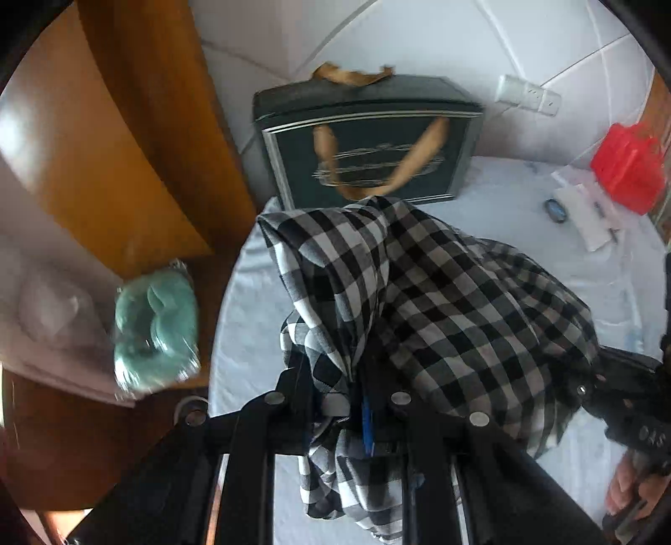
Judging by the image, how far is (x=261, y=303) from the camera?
1.031 ft

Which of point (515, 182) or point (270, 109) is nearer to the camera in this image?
point (270, 109)

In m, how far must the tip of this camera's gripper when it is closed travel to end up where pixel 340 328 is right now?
0.042

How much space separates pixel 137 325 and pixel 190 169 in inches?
13.03

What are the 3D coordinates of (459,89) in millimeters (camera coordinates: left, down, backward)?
(-159, -248, -231)

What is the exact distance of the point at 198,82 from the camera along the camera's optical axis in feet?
0.813

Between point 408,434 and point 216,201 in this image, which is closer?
point 408,434

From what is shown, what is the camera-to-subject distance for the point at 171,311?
0.437 metres

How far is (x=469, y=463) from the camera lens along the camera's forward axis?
5.1 cm

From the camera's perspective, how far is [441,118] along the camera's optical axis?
23.2 cm

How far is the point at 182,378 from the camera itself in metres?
0.433

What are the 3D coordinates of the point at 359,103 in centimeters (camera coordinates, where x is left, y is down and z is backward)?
(-2.5, -17.9, -21.1)

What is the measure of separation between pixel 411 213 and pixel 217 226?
0.469m

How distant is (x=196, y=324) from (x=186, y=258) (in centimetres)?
15.8

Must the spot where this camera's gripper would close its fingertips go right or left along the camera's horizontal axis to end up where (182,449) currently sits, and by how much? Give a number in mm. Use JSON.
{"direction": "left", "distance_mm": 42}

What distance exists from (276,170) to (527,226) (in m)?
0.405

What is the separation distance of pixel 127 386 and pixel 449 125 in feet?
2.298

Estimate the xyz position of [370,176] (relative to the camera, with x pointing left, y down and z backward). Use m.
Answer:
(-0.045, -0.133, -0.299)

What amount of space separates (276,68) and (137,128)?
25.4 centimetres

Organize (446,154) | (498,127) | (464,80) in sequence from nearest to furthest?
(446,154) → (464,80) → (498,127)

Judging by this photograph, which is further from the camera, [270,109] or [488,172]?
[488,172]

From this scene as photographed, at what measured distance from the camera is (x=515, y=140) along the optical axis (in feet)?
1.684

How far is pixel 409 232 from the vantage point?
0.159 meters

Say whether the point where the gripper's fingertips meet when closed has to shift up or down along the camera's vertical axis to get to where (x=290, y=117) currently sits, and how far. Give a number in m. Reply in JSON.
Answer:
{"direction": "up", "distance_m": 0.199}

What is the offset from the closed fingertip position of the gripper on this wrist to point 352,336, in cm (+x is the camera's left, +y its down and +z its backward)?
(-0.7, -1.5, 3.5)

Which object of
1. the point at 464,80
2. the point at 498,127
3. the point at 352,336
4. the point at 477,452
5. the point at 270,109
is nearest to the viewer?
the point at 477,452

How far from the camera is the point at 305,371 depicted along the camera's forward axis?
0.307 feet
